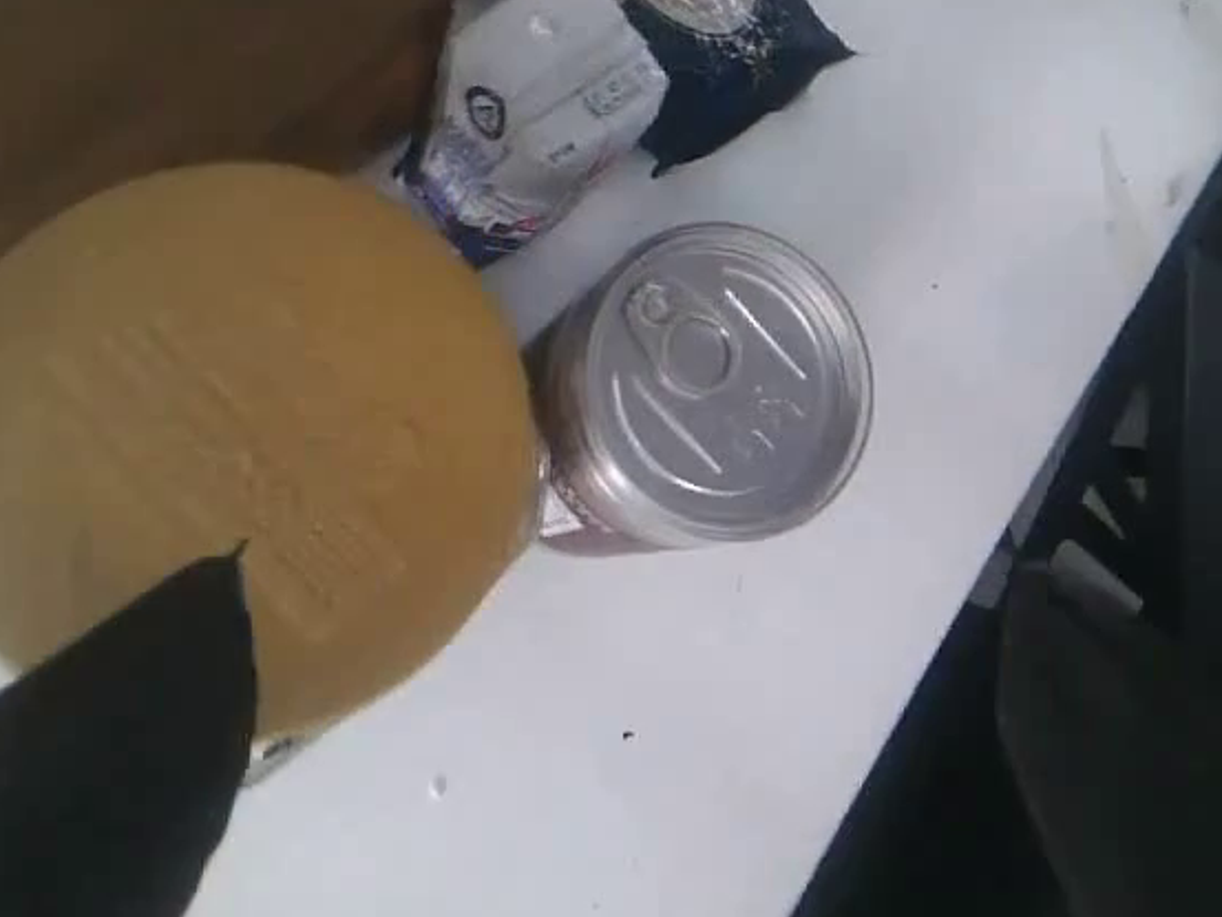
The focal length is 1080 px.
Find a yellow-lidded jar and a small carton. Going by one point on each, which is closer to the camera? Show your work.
Yellow-lidded jar: at (226, 420), depth ≈ 17.4 cm
Small carton: at (535, 89), depth ≈ 26.7 cm
Comparison: 17.4 < 26.7
Closer to the camera: yellow-lidded jar
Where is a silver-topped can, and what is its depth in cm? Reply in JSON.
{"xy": [723, 387], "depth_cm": 25.0}
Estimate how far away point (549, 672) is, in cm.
33.8
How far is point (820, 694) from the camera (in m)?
0.36
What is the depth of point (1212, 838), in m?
0.08
